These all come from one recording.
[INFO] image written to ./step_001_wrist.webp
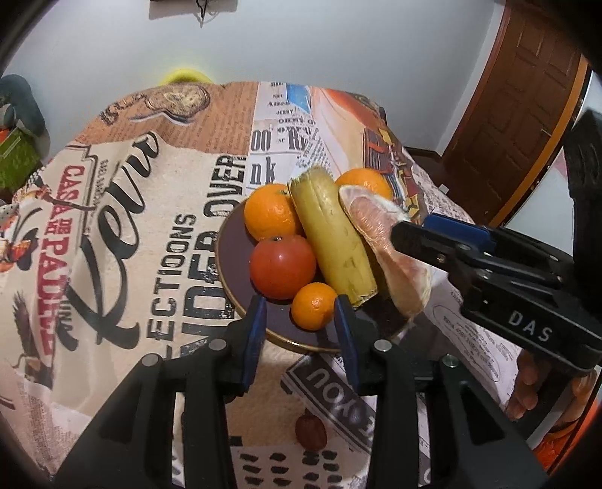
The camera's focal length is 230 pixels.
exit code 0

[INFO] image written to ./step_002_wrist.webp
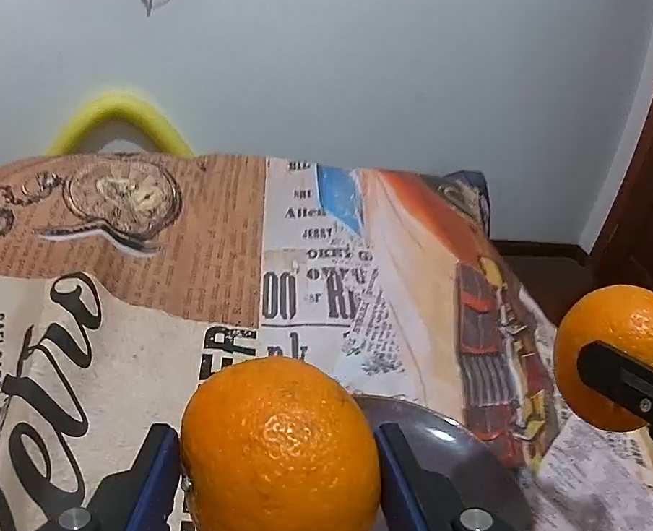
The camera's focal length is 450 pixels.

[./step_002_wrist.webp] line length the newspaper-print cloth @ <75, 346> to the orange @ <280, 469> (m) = 0.242
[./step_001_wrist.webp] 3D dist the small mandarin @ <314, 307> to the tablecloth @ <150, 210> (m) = 0.200
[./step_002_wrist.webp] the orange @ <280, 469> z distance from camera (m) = 0.089
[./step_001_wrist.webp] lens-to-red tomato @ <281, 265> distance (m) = 0.155
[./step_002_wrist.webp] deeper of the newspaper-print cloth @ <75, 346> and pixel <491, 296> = pixel <491, 296>
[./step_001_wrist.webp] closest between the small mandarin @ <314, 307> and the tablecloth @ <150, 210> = small mandarin
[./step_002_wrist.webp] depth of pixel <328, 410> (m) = 0.103
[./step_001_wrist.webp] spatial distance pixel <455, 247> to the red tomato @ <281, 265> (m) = 0.107
